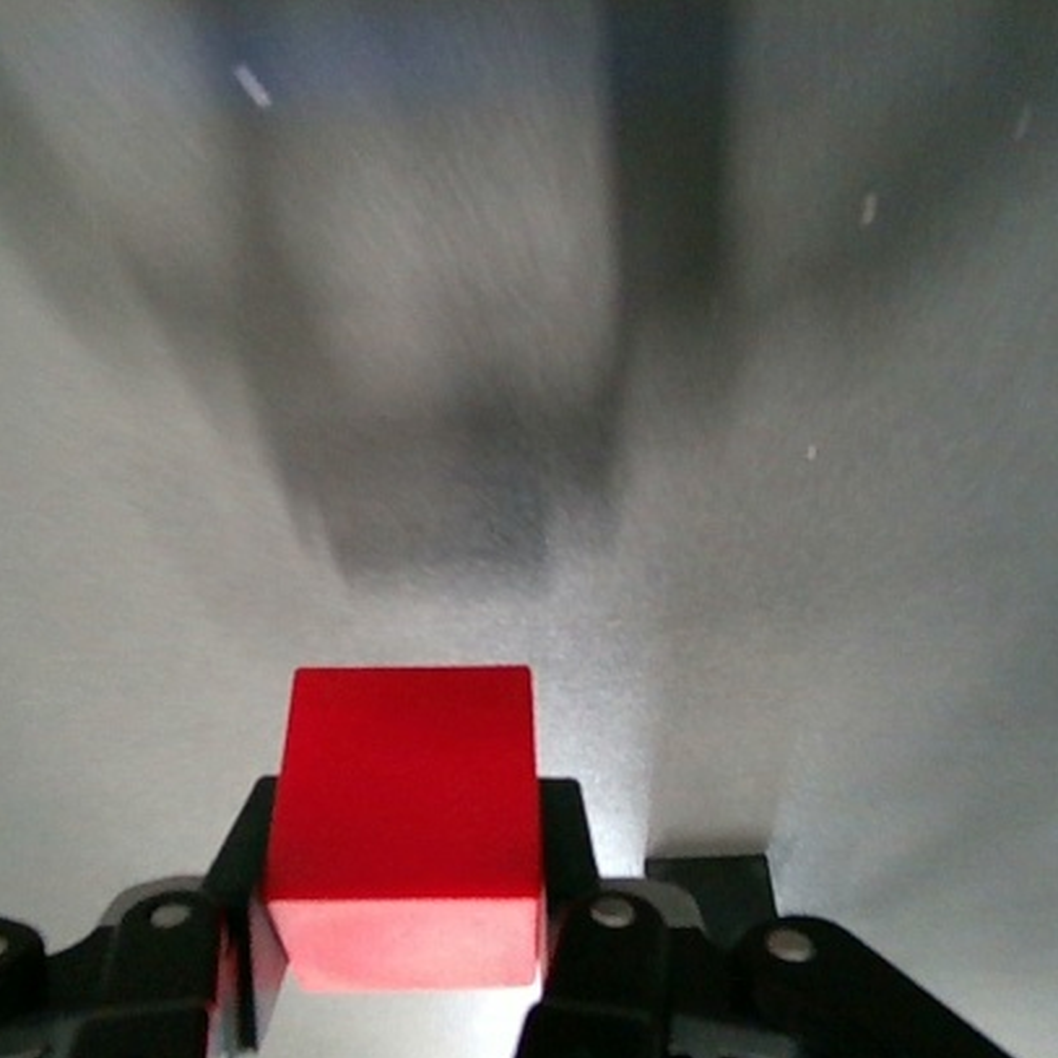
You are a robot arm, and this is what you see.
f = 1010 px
Q: Find the true width of the red cube seen at (406, 830). No need to be exact.
A: around 3 centimetres
